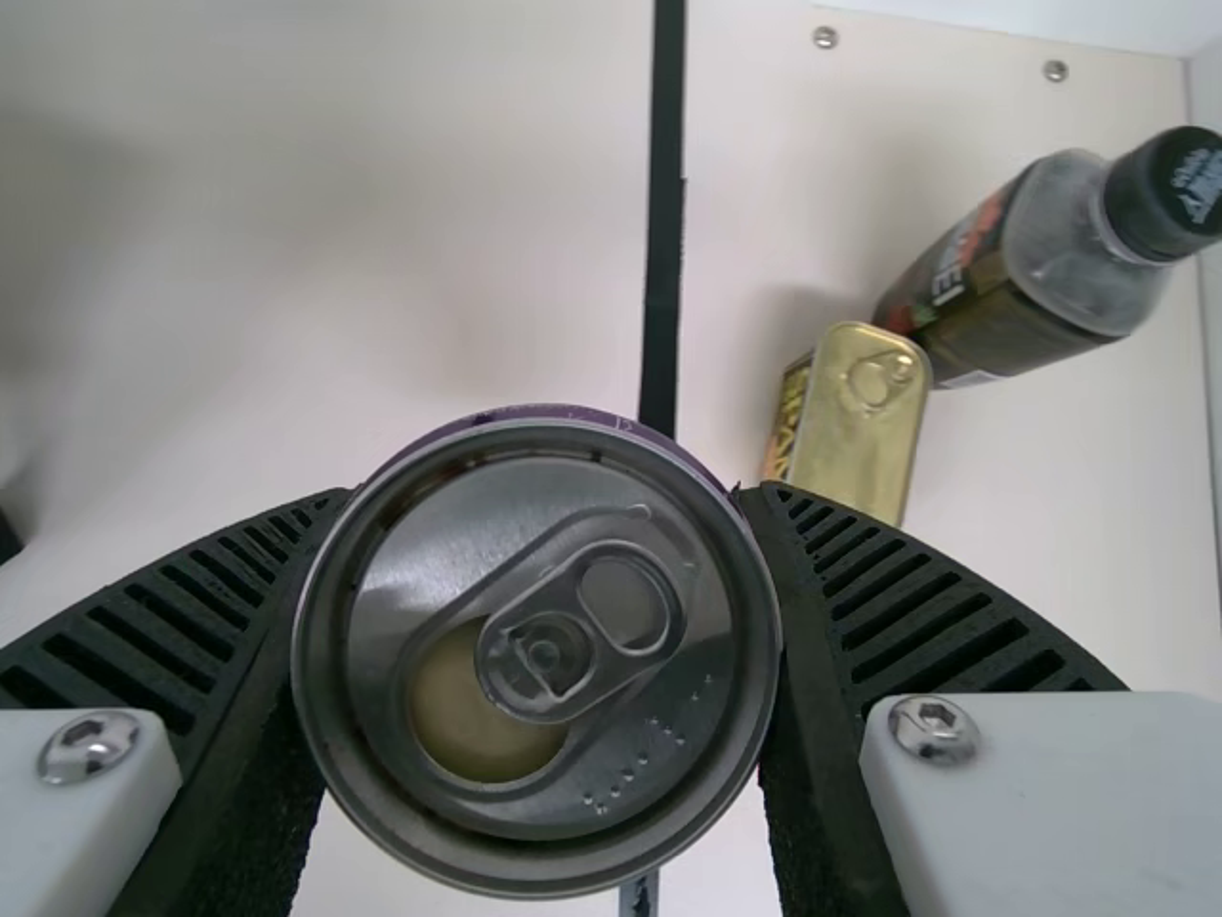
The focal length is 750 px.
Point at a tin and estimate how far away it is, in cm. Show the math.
Position in the image: (854, 442)
Edges: (781, 400), (916, 434)
Size in pixels = √((916 - 781)² + (434 - 400)²) = 139 px
Actual size ≈ 6.2 cm
Depth = focal length × actual size / size in pixels = 750 × 6.2 / 139 = 33.5 cm
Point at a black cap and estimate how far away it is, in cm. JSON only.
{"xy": [1169, 193], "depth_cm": 23.4}
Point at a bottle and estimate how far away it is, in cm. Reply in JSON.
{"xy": [1001, 287], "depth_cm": 28.2}
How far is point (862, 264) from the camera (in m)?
0.398
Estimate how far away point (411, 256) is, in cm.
36.6
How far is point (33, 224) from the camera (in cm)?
34.6
